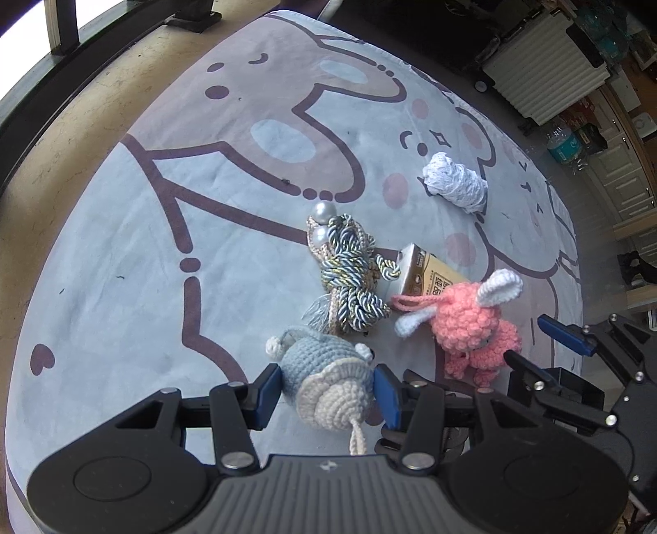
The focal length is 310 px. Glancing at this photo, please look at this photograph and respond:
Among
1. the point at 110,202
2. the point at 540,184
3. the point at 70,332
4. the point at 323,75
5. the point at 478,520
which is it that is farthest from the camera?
the point at 540,184

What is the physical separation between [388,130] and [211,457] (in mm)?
362

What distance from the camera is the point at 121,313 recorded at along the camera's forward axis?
178 mm

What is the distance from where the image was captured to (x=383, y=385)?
0.123 meters

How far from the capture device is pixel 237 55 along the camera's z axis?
265 millimetres

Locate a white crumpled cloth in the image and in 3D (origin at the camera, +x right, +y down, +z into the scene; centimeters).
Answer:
(456, 183), at (13.4, -12.0, 28.2)

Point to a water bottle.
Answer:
[565, 142]

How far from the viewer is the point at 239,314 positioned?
0.208 m

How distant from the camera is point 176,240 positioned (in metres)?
0.203

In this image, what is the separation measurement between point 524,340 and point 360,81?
0.388 metres

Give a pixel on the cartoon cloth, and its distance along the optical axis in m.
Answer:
(123, 267), 0.184 m

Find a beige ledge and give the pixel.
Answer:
[82, 107]

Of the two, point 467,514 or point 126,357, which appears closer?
point 467,514

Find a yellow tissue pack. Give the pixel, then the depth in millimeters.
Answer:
(427, 279), 241 millimeters

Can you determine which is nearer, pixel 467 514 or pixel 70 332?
pixel 467 514

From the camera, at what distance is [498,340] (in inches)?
9.16

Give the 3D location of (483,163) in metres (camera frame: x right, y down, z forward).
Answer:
(0.233, -0.202, 0.380)

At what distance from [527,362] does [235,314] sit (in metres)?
0.218

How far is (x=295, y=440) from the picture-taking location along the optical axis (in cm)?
20.1

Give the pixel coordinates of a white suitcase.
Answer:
(542, 66)

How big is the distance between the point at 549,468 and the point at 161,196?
0.267 meters

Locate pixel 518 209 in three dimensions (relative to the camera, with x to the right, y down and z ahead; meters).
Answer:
(0.293, -0.137, 0.390)

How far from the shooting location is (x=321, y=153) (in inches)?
10.45
